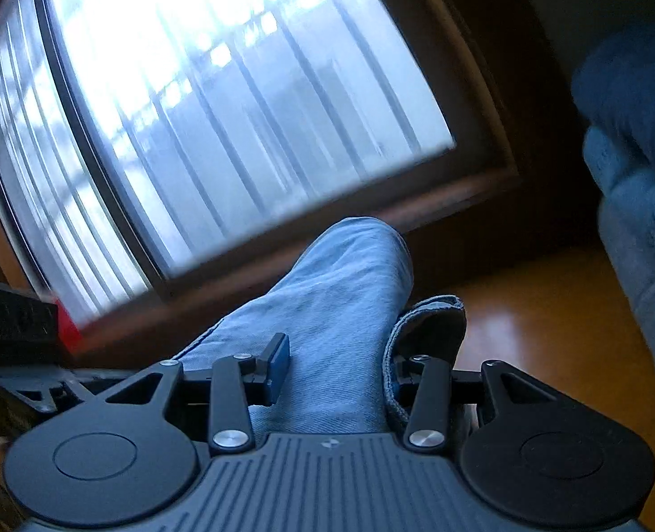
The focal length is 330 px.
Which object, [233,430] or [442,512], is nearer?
[442,512]

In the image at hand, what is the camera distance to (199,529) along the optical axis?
33 millimetres

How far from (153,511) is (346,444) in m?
0.04

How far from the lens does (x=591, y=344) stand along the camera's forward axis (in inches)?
7.04

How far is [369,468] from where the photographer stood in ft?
0.16

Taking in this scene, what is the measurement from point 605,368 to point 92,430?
25.2 centimetres

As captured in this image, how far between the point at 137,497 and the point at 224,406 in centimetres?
3.3

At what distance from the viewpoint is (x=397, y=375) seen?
0.328ft

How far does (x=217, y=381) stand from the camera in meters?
0.08

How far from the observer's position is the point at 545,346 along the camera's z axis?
0.21 metres

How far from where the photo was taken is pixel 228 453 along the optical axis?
0.173ft

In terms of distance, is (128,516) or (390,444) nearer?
(128,516)

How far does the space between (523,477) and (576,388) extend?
178mm

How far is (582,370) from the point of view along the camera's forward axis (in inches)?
6.56

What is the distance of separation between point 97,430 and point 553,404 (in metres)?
0.10

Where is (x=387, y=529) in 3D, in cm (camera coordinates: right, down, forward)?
(0.8, 3.6, 3.5)

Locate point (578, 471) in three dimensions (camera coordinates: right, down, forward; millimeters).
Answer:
(43, 36, 37)

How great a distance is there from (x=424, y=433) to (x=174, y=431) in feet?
0.16

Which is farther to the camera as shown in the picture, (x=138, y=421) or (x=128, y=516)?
(x=138, y=421)

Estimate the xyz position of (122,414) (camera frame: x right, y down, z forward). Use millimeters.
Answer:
(-44, 32, 57)

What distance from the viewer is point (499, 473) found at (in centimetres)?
4.3
